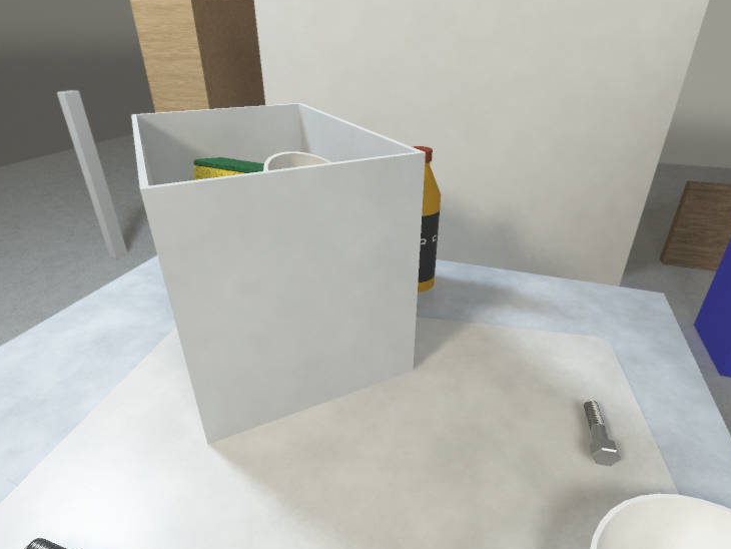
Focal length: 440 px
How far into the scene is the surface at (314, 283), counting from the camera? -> The camera sees the surface at (314, 283) at a depth of 34.3 cm.
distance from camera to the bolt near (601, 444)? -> The image puts the bolt near (601, 444) at a depth of 33.9 cm.
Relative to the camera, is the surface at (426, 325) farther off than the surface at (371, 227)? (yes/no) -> Yes
